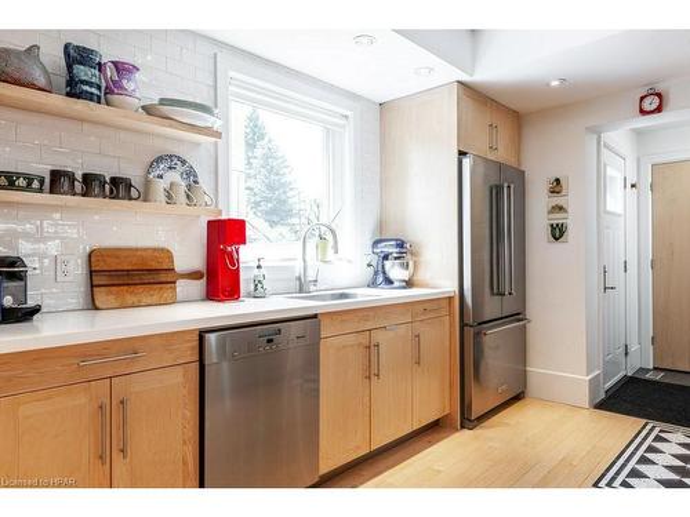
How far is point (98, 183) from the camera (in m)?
1.946
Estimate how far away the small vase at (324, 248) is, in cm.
303.1
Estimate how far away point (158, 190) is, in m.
2.152
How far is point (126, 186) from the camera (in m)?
2.037
